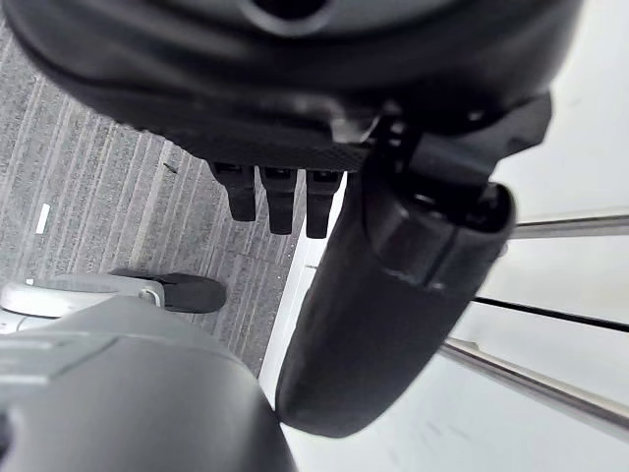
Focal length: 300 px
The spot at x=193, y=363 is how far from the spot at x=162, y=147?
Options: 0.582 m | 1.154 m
0.582 m
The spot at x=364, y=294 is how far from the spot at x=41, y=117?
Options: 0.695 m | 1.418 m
0.695 m
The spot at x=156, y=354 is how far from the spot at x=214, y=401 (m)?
0.021 m
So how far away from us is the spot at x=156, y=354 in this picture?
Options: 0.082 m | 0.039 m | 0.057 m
0.082 m
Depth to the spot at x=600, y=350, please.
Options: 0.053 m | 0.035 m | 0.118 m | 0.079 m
0.118 m
